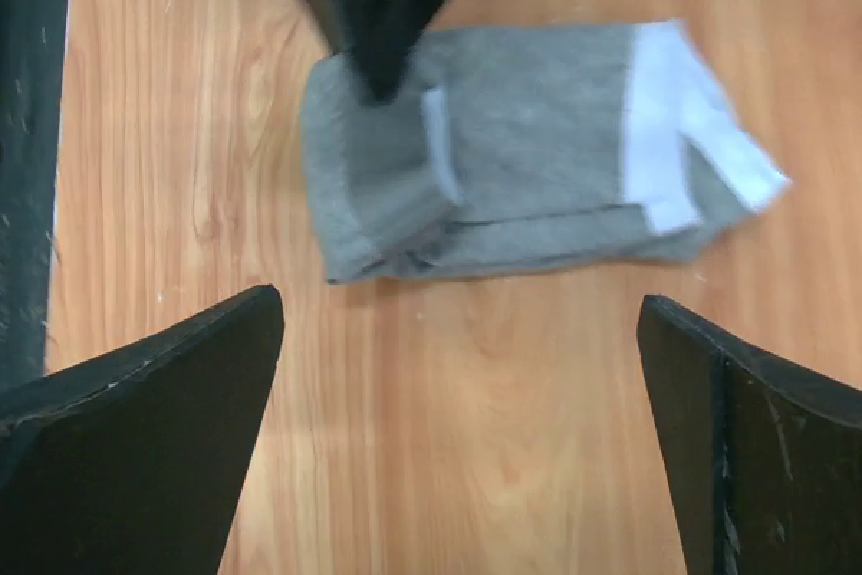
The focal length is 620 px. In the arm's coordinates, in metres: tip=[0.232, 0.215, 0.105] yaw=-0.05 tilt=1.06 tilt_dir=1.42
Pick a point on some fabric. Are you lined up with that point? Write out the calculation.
Fabric: pixel (553, 155)
Where the gripper would land if it went straight down: (426, 319)
Gap right in the image ≈ 0.047 m
Gap up in the image ≈ 0.062 m
Image right, in the arm's axes = (cos(yaw), sin(yaw)) = (cos(-0.05), sin(-0.05)) = (0.999, -0.050)
Image up, in the arm's axes = (-sin(yaw), cos(yaw)) = (0.050, 0.999)
Move = gap right × image right + gap up × image up = 0.047 × (0.999, -0.050) + 0.062 × (0.050, 0.999) = (0.050, 0.060) m
New position = tip + move = (0.232, 0.215) + (0.050, 0.060) = (0.282, 0.275) m
Distance to move = √(0.050² + 0.060²) = 0.078 m
Lined up (within 0.02 m)? 0.078 ≥ 0.02, so no
